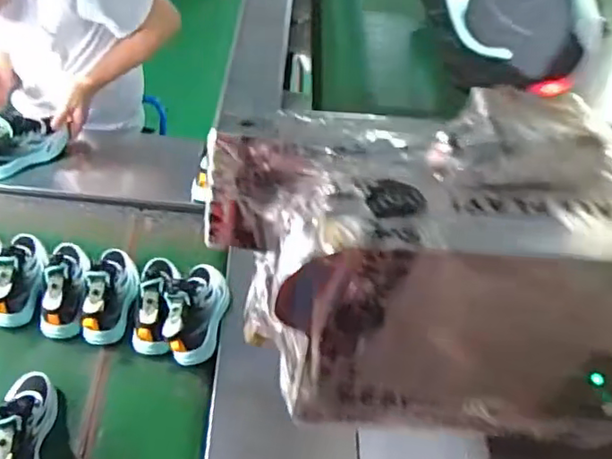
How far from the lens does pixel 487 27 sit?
455 mm

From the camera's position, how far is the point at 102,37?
1.322 m

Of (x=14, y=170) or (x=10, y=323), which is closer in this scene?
(x=10, y=323)

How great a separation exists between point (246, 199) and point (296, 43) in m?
0.323

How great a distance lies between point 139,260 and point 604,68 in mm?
861

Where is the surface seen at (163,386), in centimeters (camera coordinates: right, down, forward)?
(-25.1, 27.5, 97.1)

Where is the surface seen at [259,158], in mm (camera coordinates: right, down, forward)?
(-32, -43, 384)

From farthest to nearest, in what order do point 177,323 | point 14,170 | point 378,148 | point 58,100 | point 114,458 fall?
point 58,100
point 14,170
point 177,323
point 114,458
point 378,148

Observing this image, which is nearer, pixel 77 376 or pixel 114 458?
pixel 114 458

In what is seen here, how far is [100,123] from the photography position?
4.625ft

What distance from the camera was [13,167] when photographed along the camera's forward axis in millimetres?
1225

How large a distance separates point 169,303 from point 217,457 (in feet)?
0.895

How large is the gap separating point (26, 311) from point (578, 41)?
93.8cm

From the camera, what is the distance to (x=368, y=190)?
1.204ft

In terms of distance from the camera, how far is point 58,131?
50.67 inches

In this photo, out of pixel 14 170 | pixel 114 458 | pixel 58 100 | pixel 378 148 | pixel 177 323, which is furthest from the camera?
pixel 58 100

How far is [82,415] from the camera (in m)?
0.906

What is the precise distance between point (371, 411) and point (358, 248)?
180 mm

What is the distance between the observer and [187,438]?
90.2 cm

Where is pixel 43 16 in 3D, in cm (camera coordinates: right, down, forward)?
(-55.1, -43.6, 123.2)

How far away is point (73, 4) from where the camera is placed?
1.212 meters

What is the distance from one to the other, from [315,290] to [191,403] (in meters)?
0.674

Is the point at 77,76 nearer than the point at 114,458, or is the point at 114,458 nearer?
the point at 114,458
